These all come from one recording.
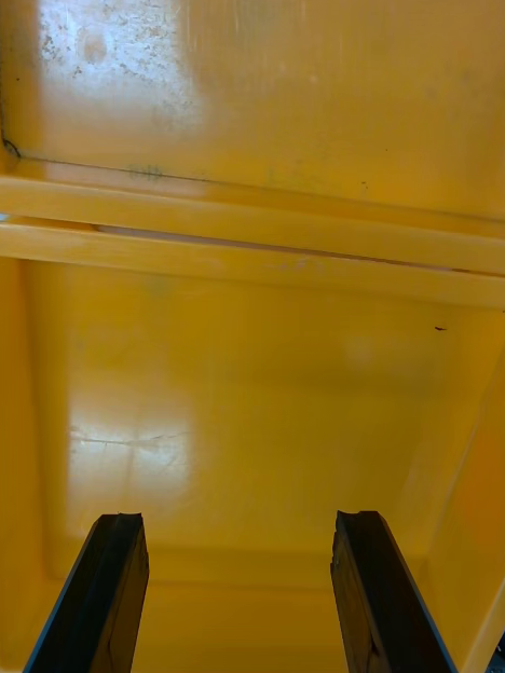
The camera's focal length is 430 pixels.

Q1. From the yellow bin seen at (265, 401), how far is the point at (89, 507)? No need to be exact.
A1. 16 cm.

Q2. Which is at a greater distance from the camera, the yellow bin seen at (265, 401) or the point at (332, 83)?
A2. The yellow bin seen at (265, 401).

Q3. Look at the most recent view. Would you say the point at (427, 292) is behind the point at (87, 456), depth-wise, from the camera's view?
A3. Nope.

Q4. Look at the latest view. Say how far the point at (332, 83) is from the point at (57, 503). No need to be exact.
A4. 32 cm.

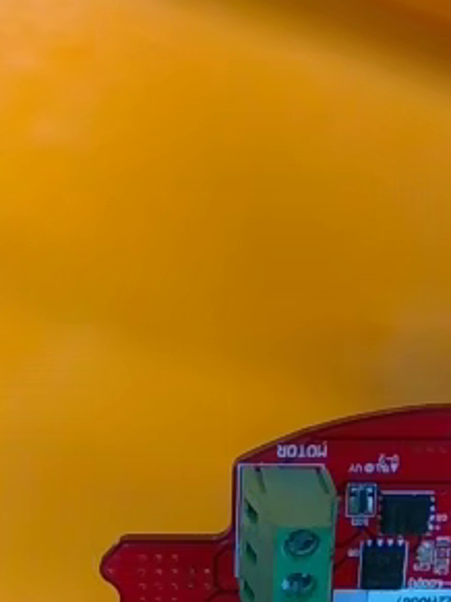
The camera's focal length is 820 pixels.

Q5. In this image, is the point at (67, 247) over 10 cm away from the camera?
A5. Yep.

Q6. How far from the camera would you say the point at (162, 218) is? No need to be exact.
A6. 16 cm.

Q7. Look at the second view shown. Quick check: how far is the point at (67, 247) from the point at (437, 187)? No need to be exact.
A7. 7 cm.

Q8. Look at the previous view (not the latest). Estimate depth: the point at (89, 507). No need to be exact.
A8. 31 cm.

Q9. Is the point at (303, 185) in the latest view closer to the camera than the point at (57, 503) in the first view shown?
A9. Yep.

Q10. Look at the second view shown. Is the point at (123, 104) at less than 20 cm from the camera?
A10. Yep.

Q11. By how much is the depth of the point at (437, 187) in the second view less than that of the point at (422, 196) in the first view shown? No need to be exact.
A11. 7 cm.

